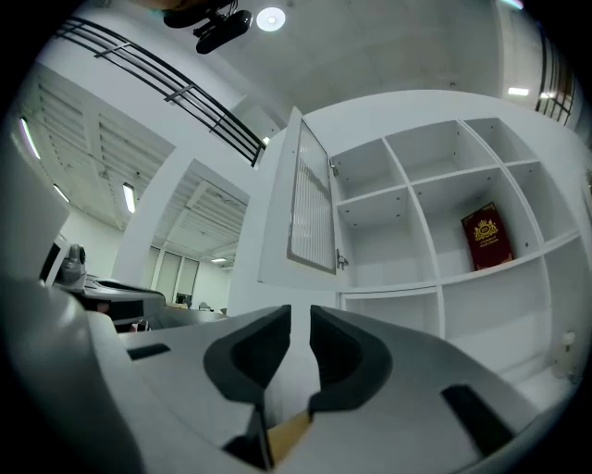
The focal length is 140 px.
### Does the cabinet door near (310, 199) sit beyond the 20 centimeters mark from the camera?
Yes

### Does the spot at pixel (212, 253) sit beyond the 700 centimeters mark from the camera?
No

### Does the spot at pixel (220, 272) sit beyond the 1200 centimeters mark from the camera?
No

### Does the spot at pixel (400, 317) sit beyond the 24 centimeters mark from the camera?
Yes

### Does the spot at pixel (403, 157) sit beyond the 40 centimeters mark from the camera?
Yes

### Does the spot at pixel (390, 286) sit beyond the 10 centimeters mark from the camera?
Yes

